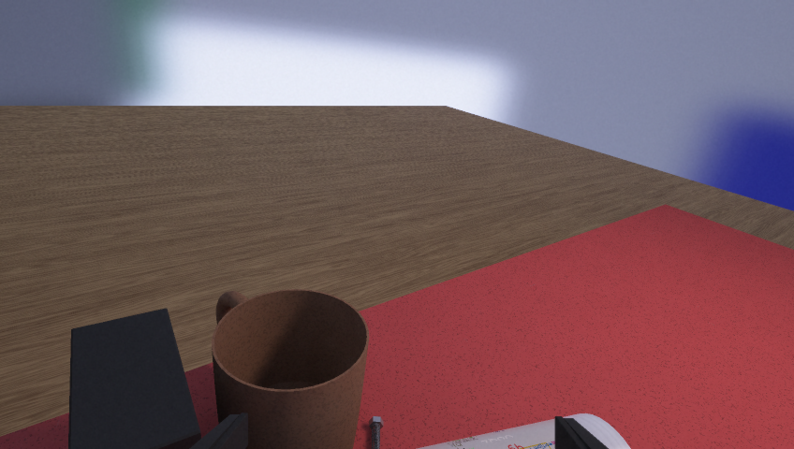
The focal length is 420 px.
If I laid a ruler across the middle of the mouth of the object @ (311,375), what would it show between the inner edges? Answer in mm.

76 mm

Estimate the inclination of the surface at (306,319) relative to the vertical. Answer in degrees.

0°

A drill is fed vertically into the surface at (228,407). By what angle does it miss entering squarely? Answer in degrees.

90°

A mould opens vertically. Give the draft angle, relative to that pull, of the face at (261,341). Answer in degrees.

1°

